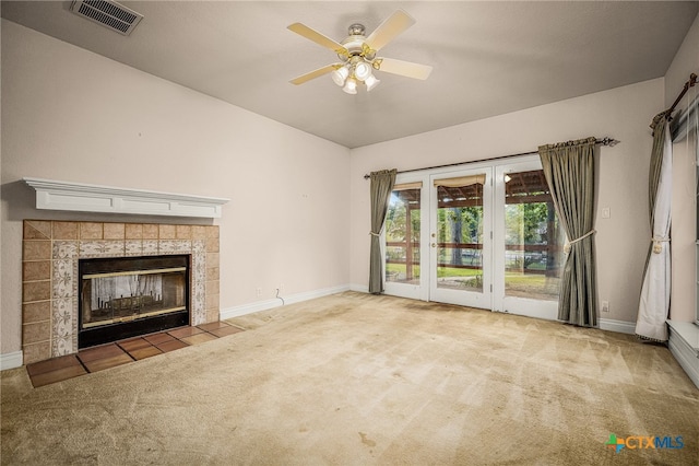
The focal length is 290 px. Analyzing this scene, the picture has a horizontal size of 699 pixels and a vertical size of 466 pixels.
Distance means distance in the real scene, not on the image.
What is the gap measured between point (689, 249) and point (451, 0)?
10.7ft

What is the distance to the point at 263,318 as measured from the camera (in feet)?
13.1

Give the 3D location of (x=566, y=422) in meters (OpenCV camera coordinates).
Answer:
(1.34, 1.17, 1.81)

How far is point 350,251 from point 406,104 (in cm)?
310

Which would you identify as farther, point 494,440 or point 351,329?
point 351,329

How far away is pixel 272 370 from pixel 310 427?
860 millimetres

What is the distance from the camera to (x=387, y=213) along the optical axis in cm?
566

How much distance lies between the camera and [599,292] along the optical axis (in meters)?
3.68

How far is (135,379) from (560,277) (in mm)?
4850

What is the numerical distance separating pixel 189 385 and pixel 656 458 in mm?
2921

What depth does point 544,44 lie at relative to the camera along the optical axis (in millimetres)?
2764

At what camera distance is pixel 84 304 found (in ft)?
9.96

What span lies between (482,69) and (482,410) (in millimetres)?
3256

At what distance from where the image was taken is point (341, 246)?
5934mm

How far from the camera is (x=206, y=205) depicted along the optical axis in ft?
12.1

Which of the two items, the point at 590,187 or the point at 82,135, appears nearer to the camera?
the point at 82,135

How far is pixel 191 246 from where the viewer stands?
12.1 feet

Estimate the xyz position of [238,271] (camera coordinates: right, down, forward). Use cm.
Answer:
(-158, 55, 419)

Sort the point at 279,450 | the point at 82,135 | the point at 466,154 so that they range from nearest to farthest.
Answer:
the point at 279,450, the point at 82,135, the point at 466,154

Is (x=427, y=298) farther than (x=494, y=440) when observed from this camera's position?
Yes

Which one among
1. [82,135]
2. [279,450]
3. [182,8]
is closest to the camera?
[279,450]

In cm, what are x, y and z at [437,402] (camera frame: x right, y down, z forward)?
(61, 117, 204)

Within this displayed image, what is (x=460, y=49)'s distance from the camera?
2834mm
